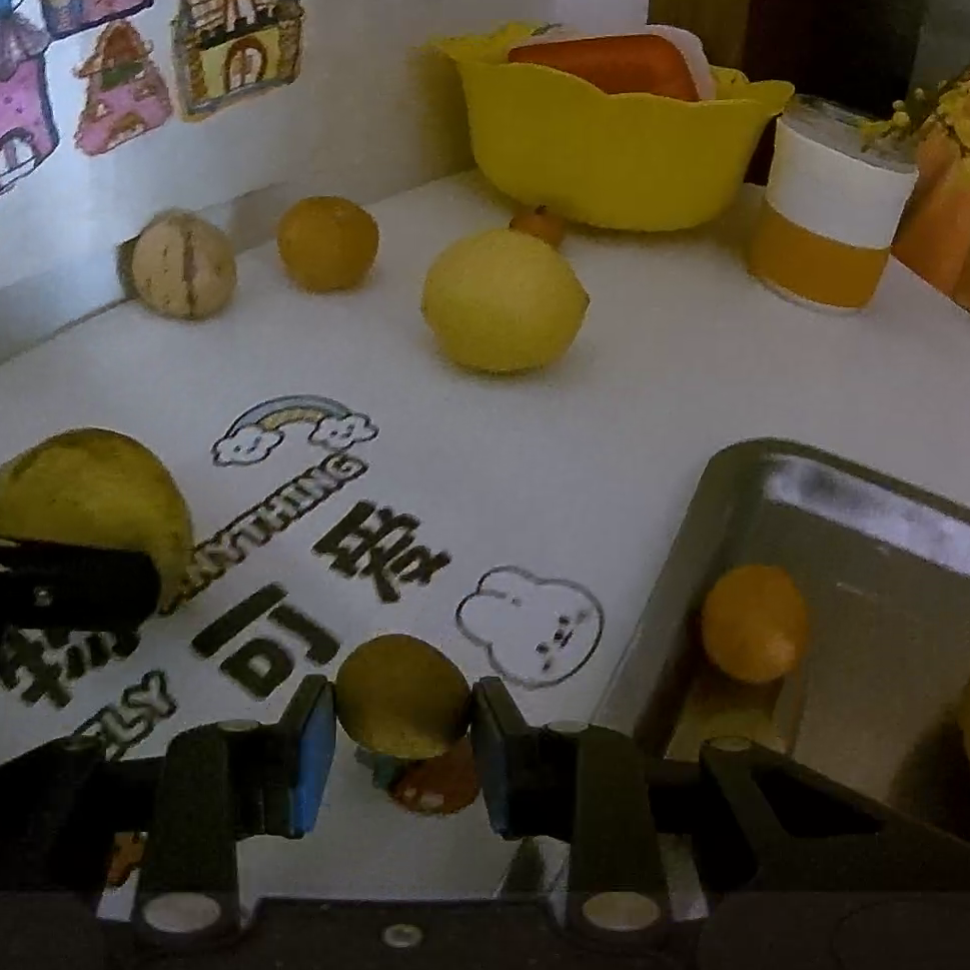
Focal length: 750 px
Would it be false to say the lemon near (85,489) is to the right of the small orange near (753,615) from the camera's view? Answer in JSON.
=> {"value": "yes"}
If someone subtracted the length of the small round yellow fruit near (503,298) from the length of the small orange near (753,615) and got a negative number, did they make an error? Answer in JSON.
=> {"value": "no"}
If you cut the photo vertically between the small round yellow fruit near (503,298) and the small orange near (753,615), would the small orange near (753,615) be on the right-hand piece? Answer in JSON.
=> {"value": "yes"}
In a coordinate system for this image where y increases upward, would the small orange near (753,615) get a lower y value than the small round yellow fruit near (503,298)? Answer in JSON.
=> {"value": "yes"}
Seen from behind a backlit sign showing this photo, does the small round yellow fruit near (503,298) appear to the right or left of the lemon? Answer in JSON.
=> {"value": "left"}
Stretching a string straight from the camera to each, which of the small round yellow fruit near (503,298) or the lemon needs less string? Answer in JSON.
=> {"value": "the lemon"}
